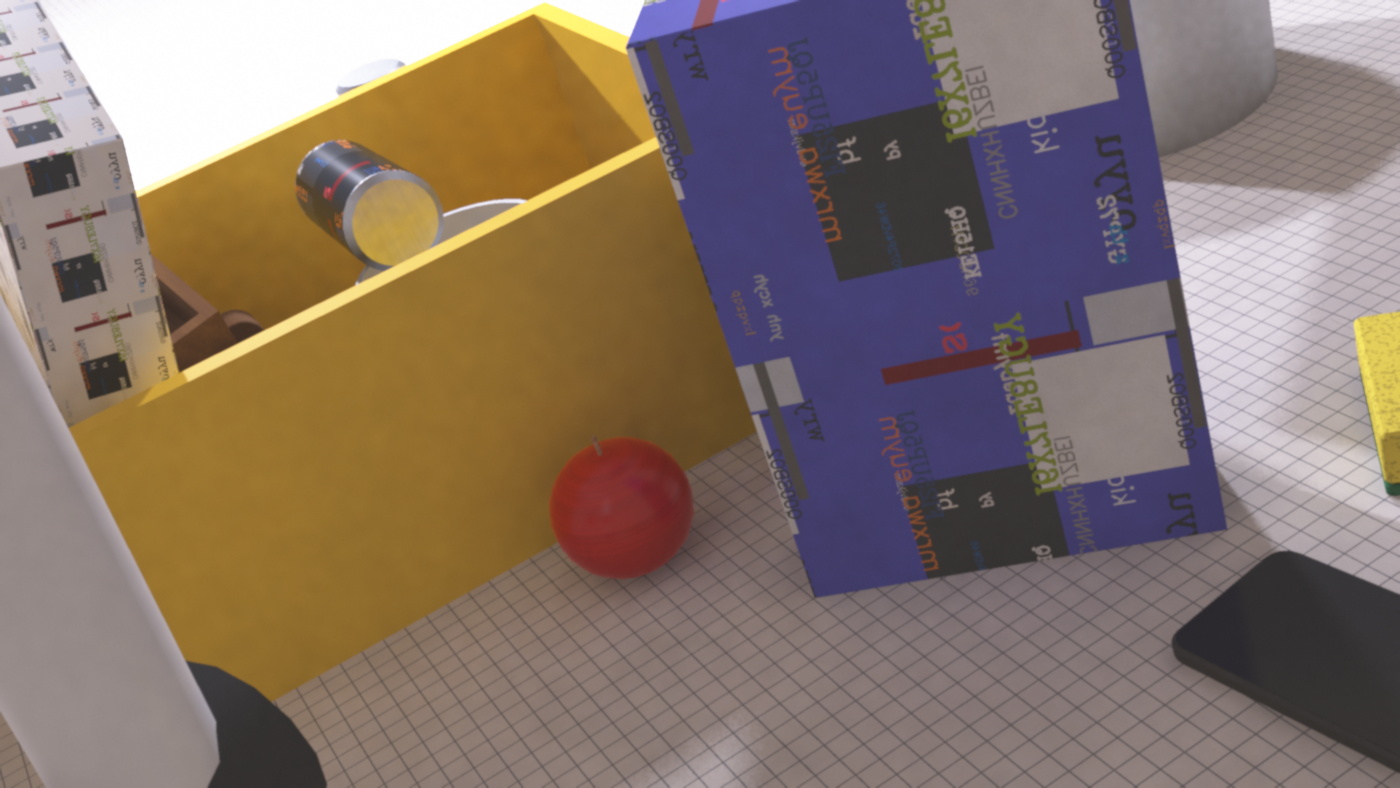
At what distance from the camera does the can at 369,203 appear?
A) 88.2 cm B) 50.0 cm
A
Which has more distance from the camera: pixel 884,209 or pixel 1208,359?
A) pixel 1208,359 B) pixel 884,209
A
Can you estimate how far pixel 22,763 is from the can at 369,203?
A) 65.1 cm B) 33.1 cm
B
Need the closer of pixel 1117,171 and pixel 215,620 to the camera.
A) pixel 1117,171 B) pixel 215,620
A
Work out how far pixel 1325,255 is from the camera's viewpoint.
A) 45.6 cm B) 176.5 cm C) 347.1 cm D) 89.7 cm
D
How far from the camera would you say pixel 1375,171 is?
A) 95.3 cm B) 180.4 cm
A
